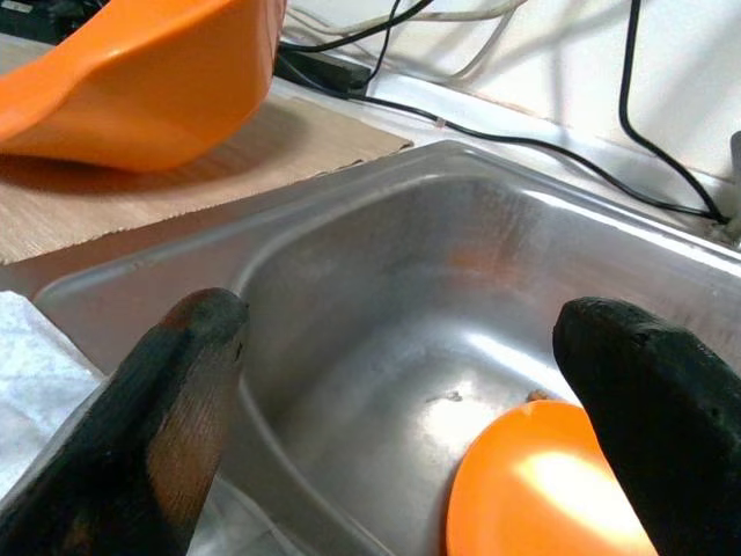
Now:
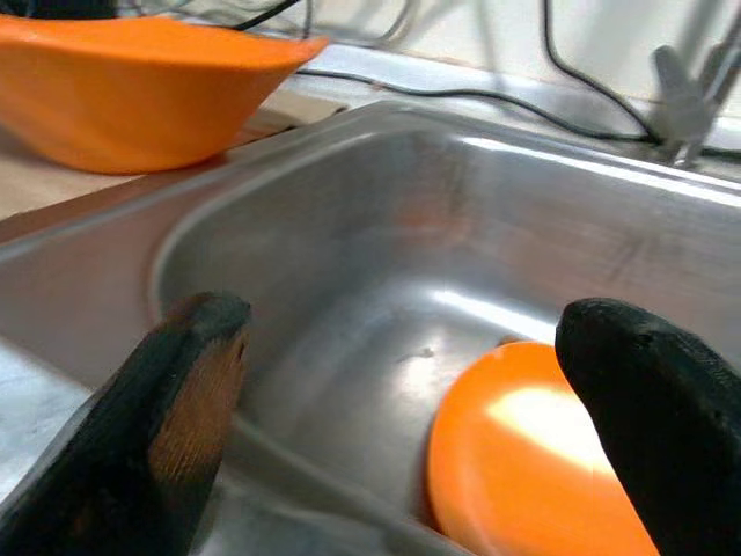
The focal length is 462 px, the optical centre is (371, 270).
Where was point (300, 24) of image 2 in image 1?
[372, 52]
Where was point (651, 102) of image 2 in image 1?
[716, 178]
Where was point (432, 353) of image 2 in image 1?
[460, 398]
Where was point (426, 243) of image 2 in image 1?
[469, 286]
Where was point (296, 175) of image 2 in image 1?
[361, 212]
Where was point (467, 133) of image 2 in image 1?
[527, 185]
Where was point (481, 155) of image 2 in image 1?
[537, 209]
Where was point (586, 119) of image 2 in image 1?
[648, 186]
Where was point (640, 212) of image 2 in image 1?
[694, 290]
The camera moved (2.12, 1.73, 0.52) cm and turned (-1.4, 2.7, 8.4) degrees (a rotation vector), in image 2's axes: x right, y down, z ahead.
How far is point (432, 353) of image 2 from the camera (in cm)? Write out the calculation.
Same point in image 1: (460, 398)
Lens distortion: small
With the camera's turn undone = (460, 398) rotated by (1.4, -2.7, -8.4) degrees = (454, 372)
Parallax in x = 454 - 432 = 22 px
Pixels from centre = 454 - 371 = 83 px
Depth = (focal length · move right - pixels from centre · move ahead) / parallax = (462 · 2.12 - 83 · 0.52) / 22 = (979.44 - 43.16) / 22 = 936.28 / 22 = 42.6 cm
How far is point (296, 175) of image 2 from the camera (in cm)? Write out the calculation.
Same point in image 1: (361, 212)
Lens distortion: small
With the camera's turn undone = (361, 212) rotated by (1.4, -2.7, -8.4) degrees = (330, 204)
Parallax in x = 330 - 296 = 34 px
Pixels from centre = 330 - 371 = -41 px
Depth = (focal length · move right - pixels from centre · move ahead) / parallax = (462 · 2.12 - (-41) · 0.52) / 34 = (979.44 - (-21.32)) / 34 = 1000.76 / 34 = 29.4 cm
